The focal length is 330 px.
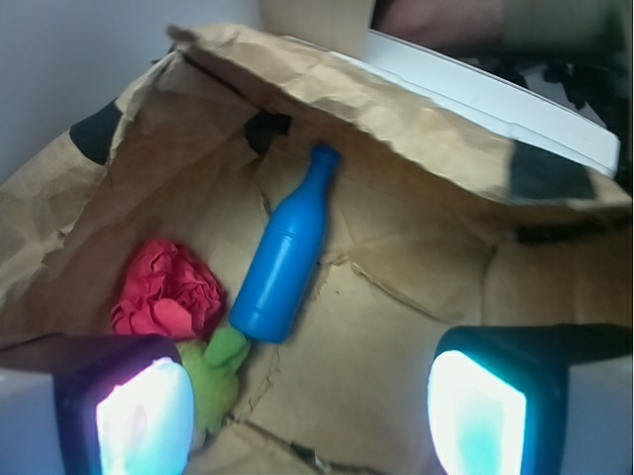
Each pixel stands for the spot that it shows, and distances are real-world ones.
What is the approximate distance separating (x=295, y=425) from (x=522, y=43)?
51.8 centimetres

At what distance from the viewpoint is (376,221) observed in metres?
0.201

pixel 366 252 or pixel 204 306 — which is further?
pixel 366 252

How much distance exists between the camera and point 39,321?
0.136m

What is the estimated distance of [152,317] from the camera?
0.473ft

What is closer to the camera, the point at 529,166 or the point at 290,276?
the point at 529,166

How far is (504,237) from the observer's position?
16.6 cm

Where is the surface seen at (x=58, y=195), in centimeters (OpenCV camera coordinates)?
(-8.2, -1.6, 10.5)

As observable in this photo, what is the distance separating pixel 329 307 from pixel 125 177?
12.6 cm

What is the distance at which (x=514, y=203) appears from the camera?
82 mm

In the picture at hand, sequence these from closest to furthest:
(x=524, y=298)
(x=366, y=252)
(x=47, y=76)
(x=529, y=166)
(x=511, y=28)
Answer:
(x=529, y=166) → (x=47, y=76) → (x=524, y=298) → (x=366, y=252) → (x=511, y=28)

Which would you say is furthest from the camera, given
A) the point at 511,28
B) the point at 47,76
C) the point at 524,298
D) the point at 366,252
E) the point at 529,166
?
the point at 511,28

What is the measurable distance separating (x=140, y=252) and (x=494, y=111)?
0.251 metres

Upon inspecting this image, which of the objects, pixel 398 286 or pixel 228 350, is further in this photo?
pixel 398 286

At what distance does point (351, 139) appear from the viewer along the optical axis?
0.188 metres

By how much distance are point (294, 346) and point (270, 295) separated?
0.041m

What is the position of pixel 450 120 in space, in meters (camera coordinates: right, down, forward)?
(0.042, -0.035, 0.091)

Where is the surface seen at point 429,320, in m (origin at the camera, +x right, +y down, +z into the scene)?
(0.073, 0.044, 0.184)

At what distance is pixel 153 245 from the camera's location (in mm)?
162

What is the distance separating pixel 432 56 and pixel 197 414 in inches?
11.05

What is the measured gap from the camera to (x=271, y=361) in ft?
0.604

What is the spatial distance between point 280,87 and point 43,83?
110 mm

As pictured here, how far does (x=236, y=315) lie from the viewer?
0.165 meters
